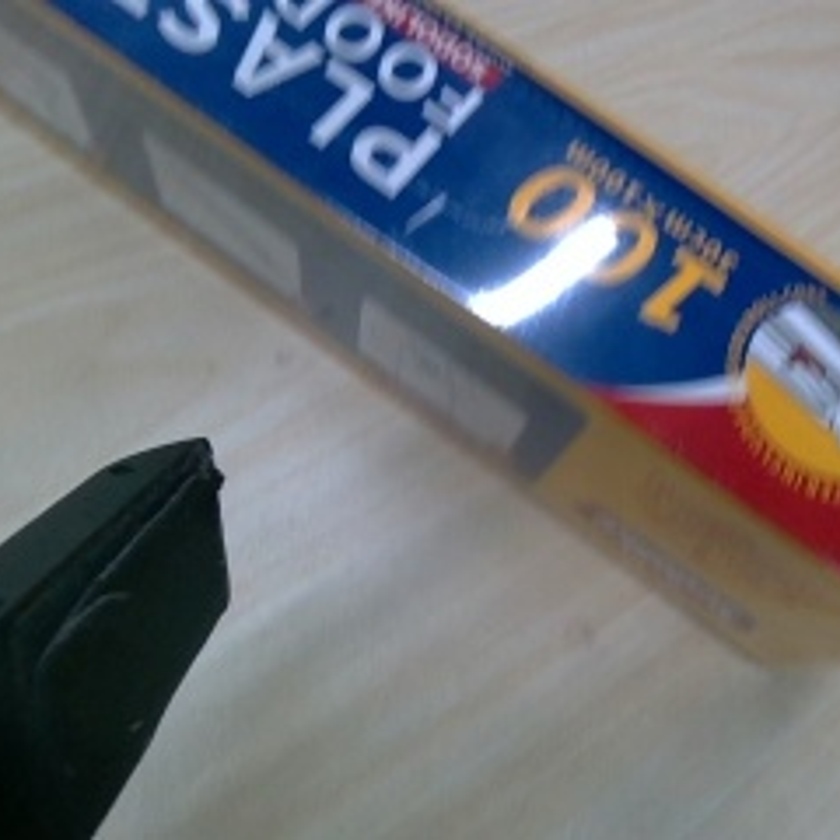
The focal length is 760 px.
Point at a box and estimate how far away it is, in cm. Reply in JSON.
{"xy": [712, 397], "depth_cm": 12.1}
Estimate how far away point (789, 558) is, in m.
0.12
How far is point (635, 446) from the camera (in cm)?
12.2
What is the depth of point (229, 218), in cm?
14.2
